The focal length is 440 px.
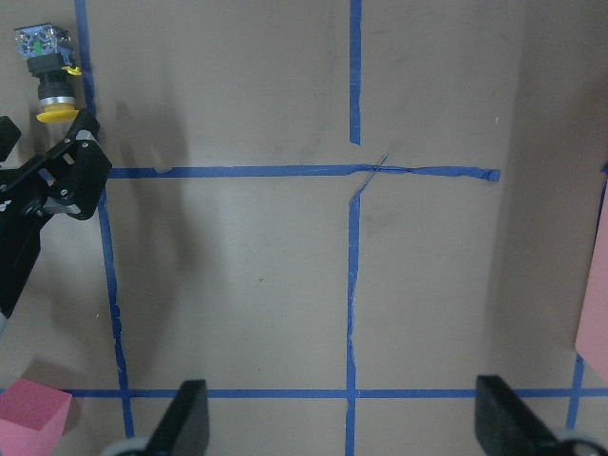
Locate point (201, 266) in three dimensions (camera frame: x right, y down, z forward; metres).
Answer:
(-0.102, 0.036, 0.435)

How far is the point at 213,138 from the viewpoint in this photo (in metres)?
0.41

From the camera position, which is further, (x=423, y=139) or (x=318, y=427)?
(x=318, y=427)

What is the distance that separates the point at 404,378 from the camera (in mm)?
458

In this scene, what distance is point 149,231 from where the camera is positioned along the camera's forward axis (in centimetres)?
42.8

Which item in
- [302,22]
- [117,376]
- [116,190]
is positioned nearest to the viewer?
[302,22]

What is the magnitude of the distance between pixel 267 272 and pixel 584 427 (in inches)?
14.81

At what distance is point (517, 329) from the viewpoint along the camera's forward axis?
443 mm

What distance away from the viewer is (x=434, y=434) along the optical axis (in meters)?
0.47

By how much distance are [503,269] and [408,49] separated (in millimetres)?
225

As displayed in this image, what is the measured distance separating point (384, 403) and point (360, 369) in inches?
1.87

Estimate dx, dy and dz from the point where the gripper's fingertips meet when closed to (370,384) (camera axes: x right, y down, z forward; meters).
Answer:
(0.056, 0.104, 0.300)

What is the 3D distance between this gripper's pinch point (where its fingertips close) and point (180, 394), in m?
0.06

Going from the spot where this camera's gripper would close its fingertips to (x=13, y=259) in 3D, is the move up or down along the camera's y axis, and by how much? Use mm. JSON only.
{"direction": "up", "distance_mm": 38}

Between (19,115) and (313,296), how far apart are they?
1.063 ft

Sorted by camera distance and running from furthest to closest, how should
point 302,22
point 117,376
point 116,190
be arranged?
1. point 117,376
2. point 116,190
3. point 302,22

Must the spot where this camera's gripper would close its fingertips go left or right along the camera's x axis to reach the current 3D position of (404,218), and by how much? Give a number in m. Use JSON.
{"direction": "right", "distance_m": 0.082}

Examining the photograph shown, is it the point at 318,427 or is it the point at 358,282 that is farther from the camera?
the point at 318,427

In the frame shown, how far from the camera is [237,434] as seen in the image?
0.48 metres

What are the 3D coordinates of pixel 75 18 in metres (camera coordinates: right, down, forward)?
(-0.202, -0.186, 0.386)

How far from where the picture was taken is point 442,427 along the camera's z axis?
47.0cm

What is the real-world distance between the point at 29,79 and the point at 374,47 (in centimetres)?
31.2

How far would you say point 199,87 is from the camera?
0.40 meters

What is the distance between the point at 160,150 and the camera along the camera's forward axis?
1.344 feet

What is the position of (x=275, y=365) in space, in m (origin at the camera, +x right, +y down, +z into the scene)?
(-0.030, 0.141, 0.458)

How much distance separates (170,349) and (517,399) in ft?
1.29

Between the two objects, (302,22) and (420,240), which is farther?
(420,240)
